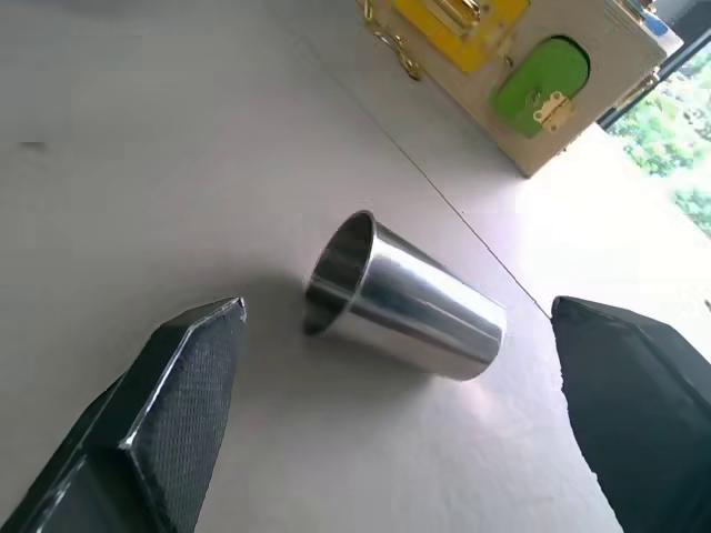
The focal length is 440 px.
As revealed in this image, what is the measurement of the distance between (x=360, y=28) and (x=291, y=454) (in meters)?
0.347

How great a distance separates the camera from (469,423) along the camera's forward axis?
0.211 meters

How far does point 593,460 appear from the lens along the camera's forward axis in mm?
82

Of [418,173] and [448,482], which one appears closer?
[448,482]

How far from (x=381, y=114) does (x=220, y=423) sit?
0.280 meters

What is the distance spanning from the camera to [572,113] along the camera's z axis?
1.084 feet

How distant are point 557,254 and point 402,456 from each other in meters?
0.218

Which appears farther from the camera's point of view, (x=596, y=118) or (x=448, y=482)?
(x=596, y=118)

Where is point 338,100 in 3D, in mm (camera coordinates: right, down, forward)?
(-10, -117, 304)

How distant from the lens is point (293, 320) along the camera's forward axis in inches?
7.76

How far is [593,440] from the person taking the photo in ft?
0.269

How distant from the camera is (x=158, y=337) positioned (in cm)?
7.4

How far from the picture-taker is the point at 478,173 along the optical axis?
34.2 cm

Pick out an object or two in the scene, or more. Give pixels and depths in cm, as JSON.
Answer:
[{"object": "metal cup", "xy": [402, 300], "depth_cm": 17.0}]

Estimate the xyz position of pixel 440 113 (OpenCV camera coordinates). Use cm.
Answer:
(7.3, -12.8, 36.3)

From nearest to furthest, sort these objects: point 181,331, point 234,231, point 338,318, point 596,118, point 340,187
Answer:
point 181,331 → point 338,318 → point 234,231 → point 340,187 → point 596,118

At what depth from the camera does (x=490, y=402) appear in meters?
0.225

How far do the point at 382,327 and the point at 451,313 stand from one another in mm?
32
